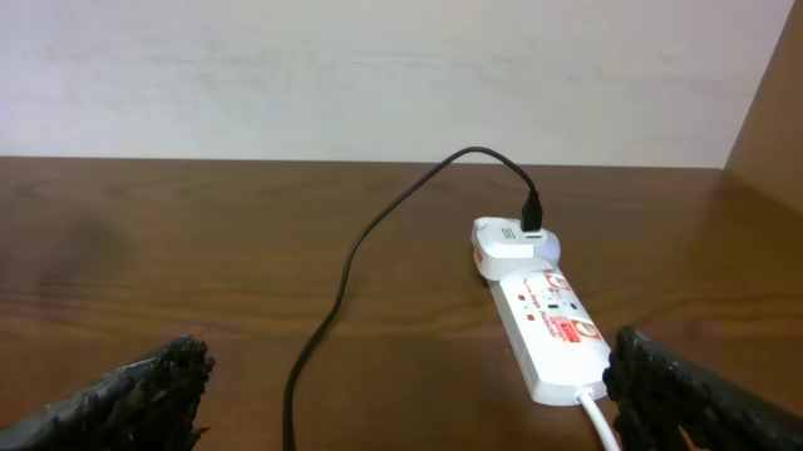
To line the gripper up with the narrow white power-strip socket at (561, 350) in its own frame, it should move 11.2 centimetres to the right and 12.4 centimetres down.
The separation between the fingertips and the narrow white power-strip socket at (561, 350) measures 22.2 centimetres.
